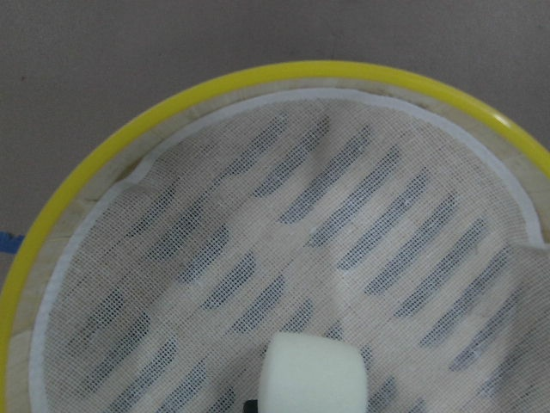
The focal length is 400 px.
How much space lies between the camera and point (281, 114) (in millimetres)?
143

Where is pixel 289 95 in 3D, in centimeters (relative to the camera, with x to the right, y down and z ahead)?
(0.5, -3.8, 13.7)

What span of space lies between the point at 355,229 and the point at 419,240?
1.02 inches

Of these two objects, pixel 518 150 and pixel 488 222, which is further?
pixel 488 222

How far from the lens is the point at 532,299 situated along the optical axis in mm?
148

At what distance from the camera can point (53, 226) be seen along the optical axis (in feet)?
0.391

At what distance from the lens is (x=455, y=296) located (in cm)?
15.6

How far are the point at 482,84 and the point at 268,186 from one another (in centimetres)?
11.4

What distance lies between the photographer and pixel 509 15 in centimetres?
18.4

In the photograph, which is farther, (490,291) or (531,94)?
(531,94)

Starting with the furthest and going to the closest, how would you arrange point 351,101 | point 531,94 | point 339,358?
point 531,94 > point 351,101 > point 339,358

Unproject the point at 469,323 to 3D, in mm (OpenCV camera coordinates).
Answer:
(76, 45, 156)

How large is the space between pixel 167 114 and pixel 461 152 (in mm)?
103

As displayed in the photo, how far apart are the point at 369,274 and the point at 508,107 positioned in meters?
0.105

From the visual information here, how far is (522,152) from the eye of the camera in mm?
128

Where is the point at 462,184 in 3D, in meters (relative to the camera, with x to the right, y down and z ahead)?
(0.070, -0.009, 0.150)

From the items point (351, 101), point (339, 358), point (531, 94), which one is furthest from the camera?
point (531, 94)

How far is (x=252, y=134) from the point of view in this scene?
0.145 meters

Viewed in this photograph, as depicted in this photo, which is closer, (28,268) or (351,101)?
(28,268)

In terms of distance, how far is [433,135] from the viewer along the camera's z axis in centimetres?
14.3

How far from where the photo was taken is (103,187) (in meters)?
0.131

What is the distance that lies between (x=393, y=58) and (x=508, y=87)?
0.055 meters
